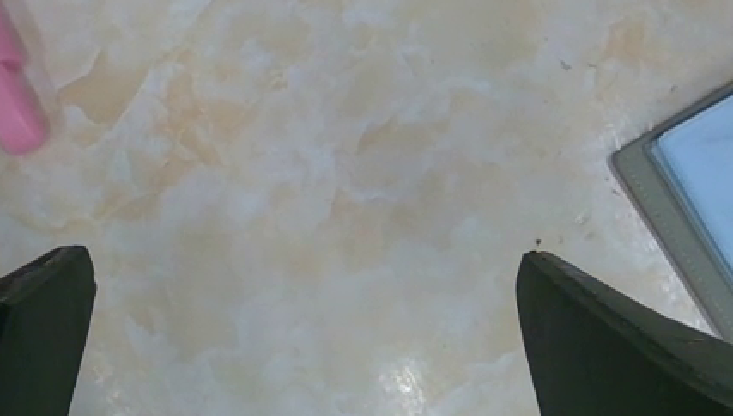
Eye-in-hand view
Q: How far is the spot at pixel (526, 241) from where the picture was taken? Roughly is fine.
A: I'd estimate 325 mm.
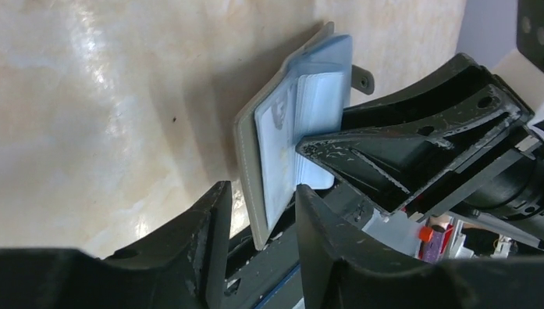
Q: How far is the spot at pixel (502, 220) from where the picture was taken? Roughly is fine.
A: I'd estimate 248 mm.
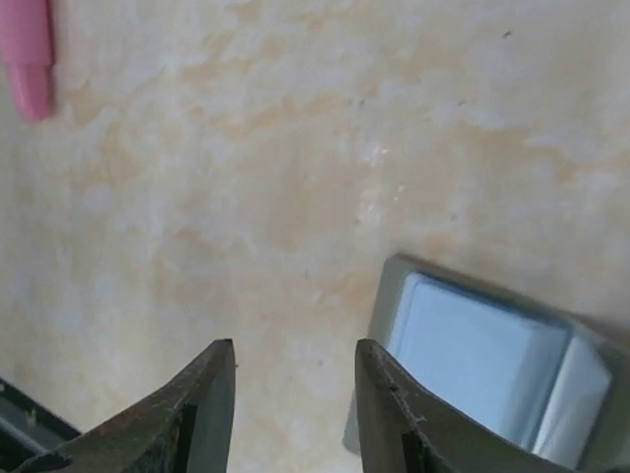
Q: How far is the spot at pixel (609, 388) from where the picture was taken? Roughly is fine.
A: I'd estimate 218 mm.
